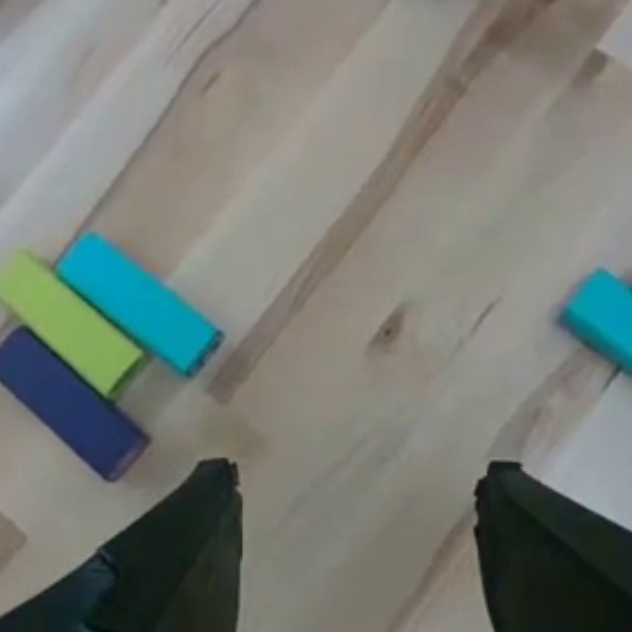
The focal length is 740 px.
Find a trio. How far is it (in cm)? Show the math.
Location: (96, 359)
Edge pixels: (29, 408), (148, 272)
Size in the image = sqrt((148 - 29)^2 + (408 - 272)^2) = 181 px
Physical size: about 7.7 cm
Depth = focal length * physical size / size in the image = 740 * 7.7 / 181 = 31.5 cm
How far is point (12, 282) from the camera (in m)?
0.321
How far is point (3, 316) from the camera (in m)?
0.334
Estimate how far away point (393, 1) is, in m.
0.336
